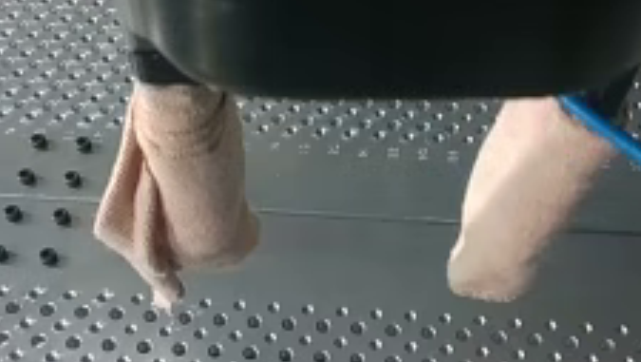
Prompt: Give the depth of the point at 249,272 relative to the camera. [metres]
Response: Around 0.517 metres.

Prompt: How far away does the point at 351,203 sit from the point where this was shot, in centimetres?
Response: It's roughly 55.2 centimetres from the lens.

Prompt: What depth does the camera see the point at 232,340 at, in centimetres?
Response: Close to 48.9 centimetres.

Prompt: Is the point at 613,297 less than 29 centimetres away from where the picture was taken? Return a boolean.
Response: false

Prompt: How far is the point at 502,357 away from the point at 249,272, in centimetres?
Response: Close to 15.5 centimetres.

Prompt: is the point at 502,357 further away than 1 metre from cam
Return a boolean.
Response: false

